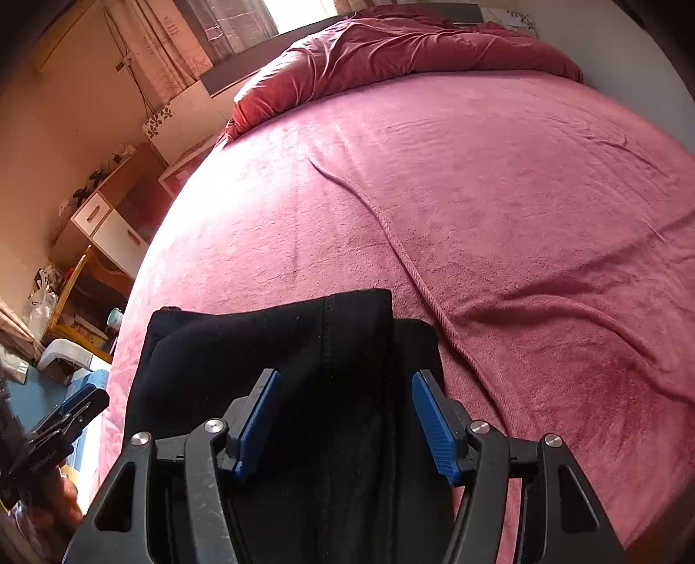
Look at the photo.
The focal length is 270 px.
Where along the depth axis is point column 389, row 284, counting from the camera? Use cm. Around 22.9 cm.
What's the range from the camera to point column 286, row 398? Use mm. Approximately 135 mm.
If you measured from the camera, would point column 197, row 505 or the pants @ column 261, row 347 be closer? Point column 197, row 505 is nearer.
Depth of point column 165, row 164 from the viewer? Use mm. Maybe 1516 mm.
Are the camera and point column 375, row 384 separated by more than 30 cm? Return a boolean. false
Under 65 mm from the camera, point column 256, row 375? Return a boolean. false
